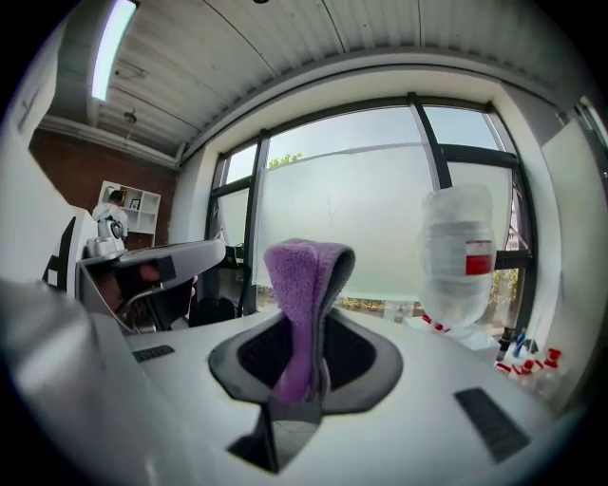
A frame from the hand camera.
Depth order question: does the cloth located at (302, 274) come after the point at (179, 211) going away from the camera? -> nope
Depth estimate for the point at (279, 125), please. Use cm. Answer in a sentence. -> The camera is separated from the point at (279, 125) by 143.2 centimetres.
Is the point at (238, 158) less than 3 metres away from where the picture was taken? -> yep
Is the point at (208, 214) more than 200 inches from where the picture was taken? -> nope
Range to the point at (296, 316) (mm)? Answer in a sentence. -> The depth of the point at (296, 316) is 89 millimetres.
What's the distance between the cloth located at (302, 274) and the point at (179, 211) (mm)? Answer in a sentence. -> As the crow flies, the cloth located at (302, 274) to the point at (179, 211) is 2717 millimetres.
